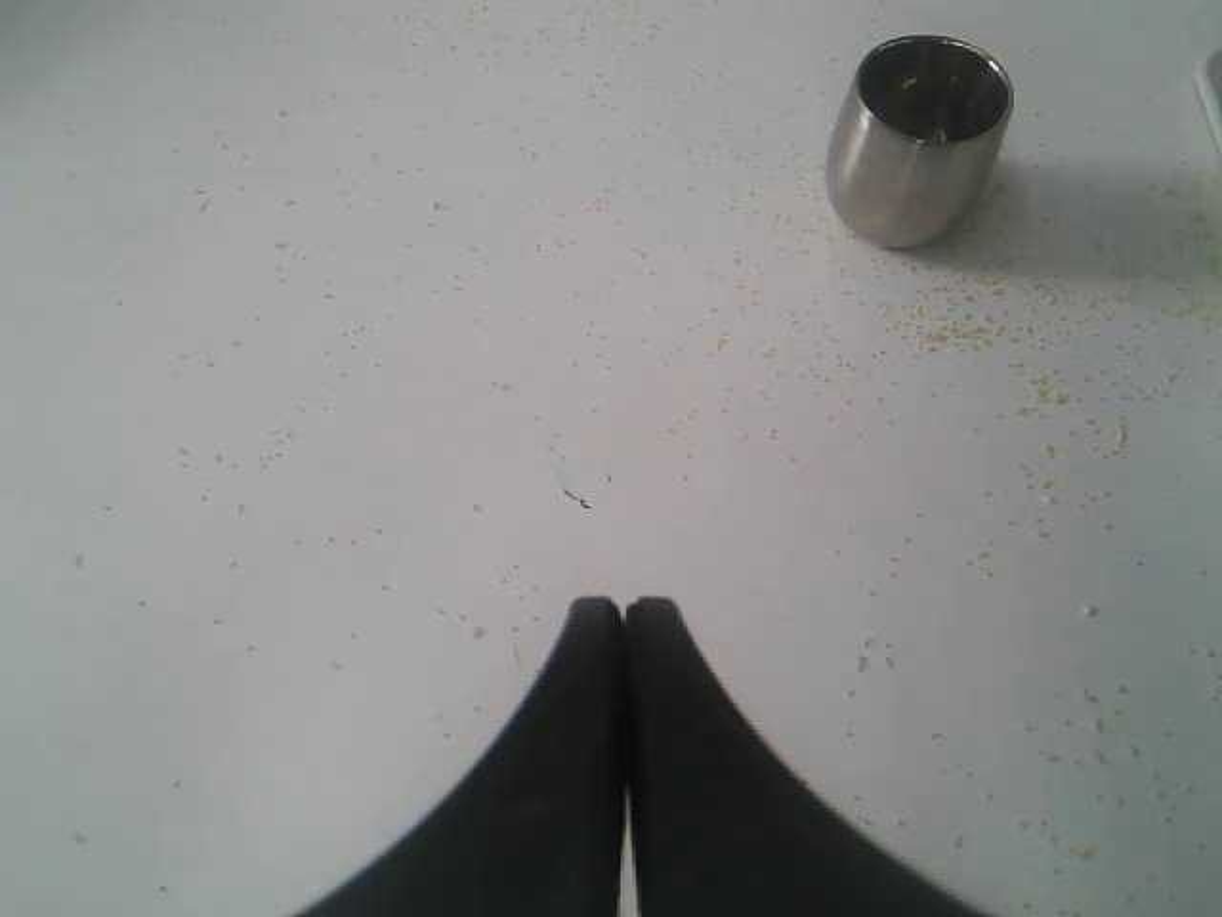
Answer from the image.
Q: I'm about to grab the small steel cup. How wide is it? Answer in a sentence.
A: The breadth of the small steel cup is about 2.7 in.
